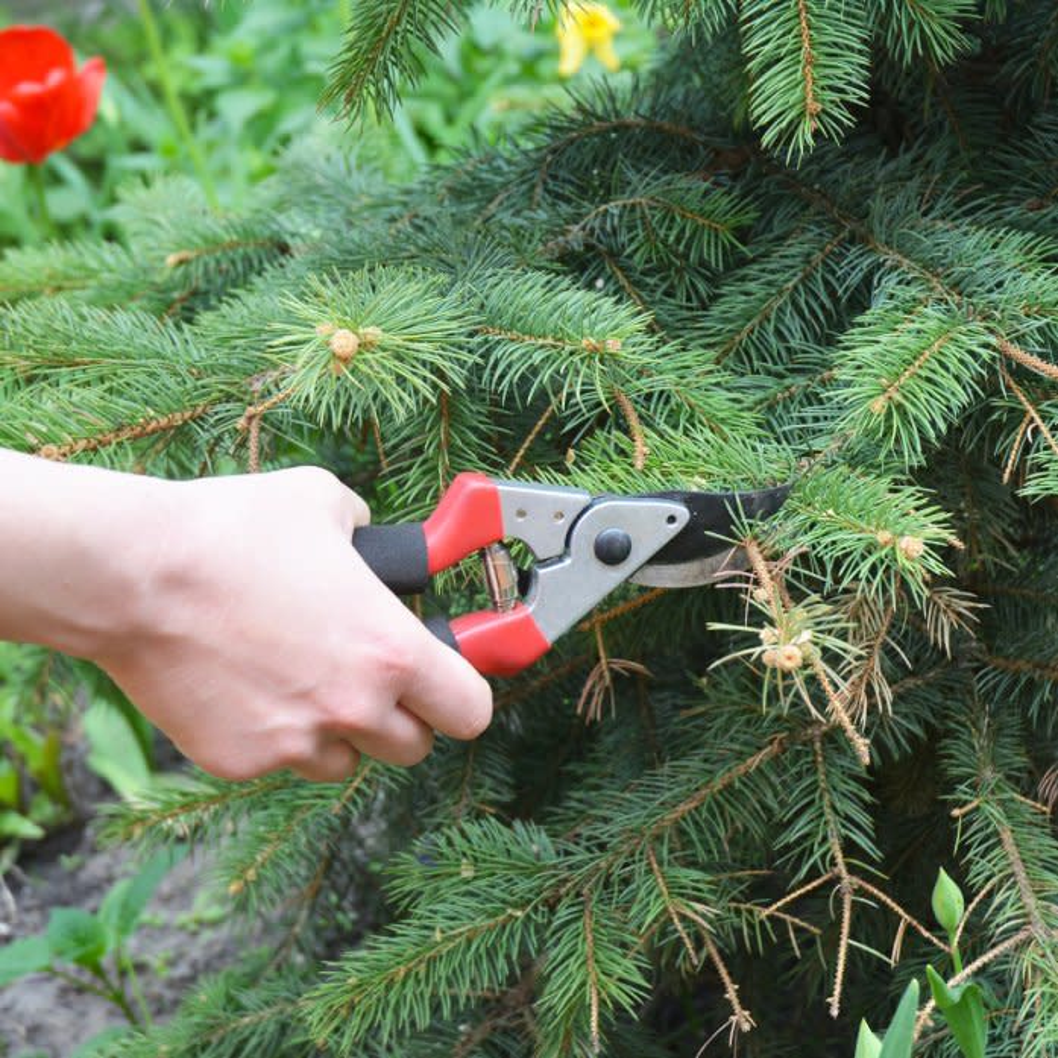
Operator: At what distance from the camera does the conifer branch at pixel (840,872) appear?
1: 53 inches
2: 24 inches
3: 36 inches
Robot: 2
Operator: At what distance from the camera does the pruning shears at pixel (559,551) appear?
1: 12 inches
2: 17 inches
3: 24 inches
Robot: 3
Operator: At what distance from the camera does the surface at (556,222) appear?
1: 53 inches
2: 98 inches
3: 182 inches
4: 29 inches
Robot: 4
Operator: At what distance from the camera does the curved blade at pixel (708,536) appear?
1: 25 inches
2: 72 inches
3: 42 inches
4: 122 inches
Robot: 1
Operator: At what distance from the camera does the surface at (562,856) appear?
1: 65 inches
2: 18 inches
3: 27 inches
4: 42 inches
Robot: 3
Operator: At what distance from the camera does the surface at (176,691) appear?
1: 6 inches
2: 14 inches
3: 9 inches
4: 22 inches
Robot: 4
Operator: Compute the depth of the surface at (738,774) in camera coordinates.
1: 18 inches
2: 38 inches
3: 26 inches
4: 13 inches
Robot: 3
Operator: The curved blade at pixel (708,536) to the conifer branch at pixel (840,872), how far?
1: 4 inches
2: 3 inches
Robot: 1
